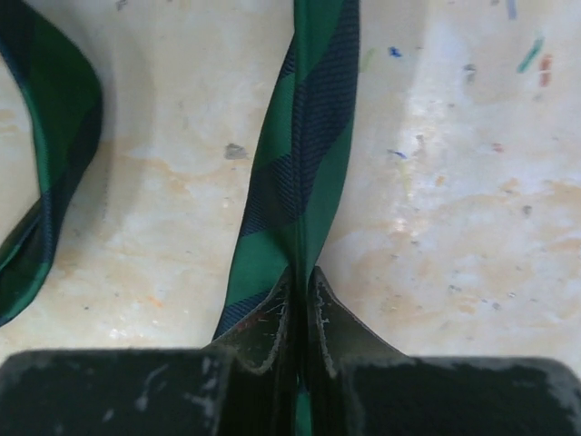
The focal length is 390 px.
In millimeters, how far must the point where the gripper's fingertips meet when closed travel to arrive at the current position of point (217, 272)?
37

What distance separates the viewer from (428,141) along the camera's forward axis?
0.135 m

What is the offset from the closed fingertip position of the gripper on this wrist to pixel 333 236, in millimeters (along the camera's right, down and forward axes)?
(11, -14, 3)

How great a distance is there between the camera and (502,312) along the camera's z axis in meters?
0.158

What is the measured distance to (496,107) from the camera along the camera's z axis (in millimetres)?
129

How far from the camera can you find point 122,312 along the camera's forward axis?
173mm

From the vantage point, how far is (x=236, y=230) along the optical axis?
154 mm

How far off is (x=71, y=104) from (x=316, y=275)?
96 millimetres

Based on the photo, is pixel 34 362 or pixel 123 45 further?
pixel 123 45

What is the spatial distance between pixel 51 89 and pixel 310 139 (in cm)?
8.1

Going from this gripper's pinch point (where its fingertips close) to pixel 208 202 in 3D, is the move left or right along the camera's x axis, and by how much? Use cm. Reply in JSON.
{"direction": "left", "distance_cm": 3.6}

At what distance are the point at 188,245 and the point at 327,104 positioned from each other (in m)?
0.078

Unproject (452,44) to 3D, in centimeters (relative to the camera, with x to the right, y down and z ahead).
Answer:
(5.3, -5.6, 12.4)

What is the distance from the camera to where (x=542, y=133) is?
131 millimetres

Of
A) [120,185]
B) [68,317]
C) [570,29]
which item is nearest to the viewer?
[570,29]

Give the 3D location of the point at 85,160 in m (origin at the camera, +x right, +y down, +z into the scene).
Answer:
(-0.071, -0.020, 0.141)

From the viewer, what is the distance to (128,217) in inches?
6.15

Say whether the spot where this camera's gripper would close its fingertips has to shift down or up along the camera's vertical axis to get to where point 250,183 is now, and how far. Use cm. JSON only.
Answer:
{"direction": "up", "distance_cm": 3.4}

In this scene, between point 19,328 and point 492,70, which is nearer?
point 492,70

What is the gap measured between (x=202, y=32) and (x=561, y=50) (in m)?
0.117

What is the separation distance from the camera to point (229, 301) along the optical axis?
163mm

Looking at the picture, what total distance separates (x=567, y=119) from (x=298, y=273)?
0.351 ft

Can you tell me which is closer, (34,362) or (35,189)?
(34,362)

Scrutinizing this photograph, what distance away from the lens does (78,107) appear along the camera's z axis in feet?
0.427

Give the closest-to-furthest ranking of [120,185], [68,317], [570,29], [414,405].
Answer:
[414,405] → [570,29] → [120,185] → [68,317]

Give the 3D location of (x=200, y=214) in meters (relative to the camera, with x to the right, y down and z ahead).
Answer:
(-0.034, -0.001, 0.153)

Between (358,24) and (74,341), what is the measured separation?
0.177 metres
